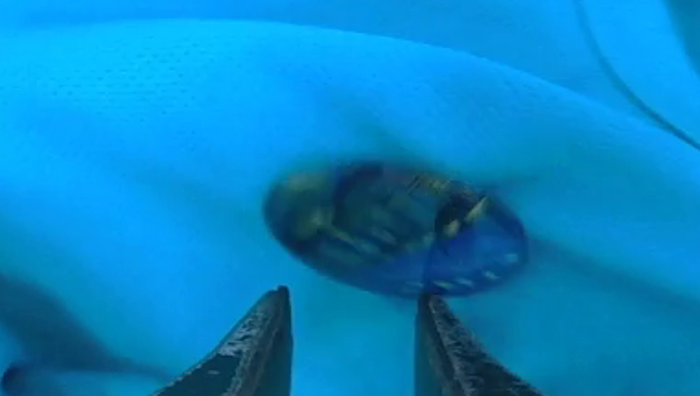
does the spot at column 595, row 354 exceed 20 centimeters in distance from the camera nope
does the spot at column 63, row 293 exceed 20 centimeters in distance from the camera nope
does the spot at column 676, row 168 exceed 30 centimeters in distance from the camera nope
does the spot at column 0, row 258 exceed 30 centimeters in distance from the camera nope
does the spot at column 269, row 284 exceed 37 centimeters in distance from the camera nope
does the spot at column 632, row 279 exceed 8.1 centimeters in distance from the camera yep
